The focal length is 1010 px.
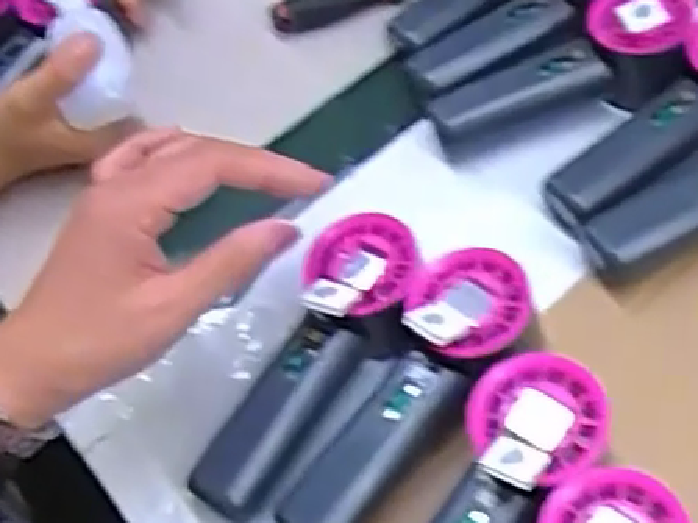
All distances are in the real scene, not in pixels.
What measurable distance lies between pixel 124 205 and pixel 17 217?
0.726ft

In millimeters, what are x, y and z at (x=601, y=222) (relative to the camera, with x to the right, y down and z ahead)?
(129, -20, 507)

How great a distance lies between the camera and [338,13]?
662 mm

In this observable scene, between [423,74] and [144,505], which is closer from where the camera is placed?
[144,505]

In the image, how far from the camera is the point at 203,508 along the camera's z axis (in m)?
0.475

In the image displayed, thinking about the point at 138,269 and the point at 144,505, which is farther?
the point at 144,505

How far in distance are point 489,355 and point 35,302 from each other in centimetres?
19.3

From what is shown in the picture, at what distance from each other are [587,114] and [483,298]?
167 millimetres

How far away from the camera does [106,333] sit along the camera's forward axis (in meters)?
0.414

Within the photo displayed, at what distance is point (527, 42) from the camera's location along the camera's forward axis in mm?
582

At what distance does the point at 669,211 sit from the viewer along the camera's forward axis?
19.45 inches

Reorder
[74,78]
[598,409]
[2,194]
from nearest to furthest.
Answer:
[598,409]
[74,78]
[2,194]

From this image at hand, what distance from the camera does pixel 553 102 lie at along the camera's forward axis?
568 millimetres

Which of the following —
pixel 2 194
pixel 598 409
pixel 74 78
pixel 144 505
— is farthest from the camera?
pixel 2 194

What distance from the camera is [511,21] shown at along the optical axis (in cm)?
59.8

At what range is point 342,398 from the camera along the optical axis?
18.34 inches

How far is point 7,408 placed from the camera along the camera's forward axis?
16.71 inches

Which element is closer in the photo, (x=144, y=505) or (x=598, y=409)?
(x=598, y=409)

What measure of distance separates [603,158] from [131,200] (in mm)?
254

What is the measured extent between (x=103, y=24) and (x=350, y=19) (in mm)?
163

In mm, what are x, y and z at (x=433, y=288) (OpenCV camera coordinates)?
(39, 12, 467)

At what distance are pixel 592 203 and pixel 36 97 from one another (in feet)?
1.004

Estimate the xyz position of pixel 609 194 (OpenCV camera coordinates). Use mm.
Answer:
(135, -35, 515)
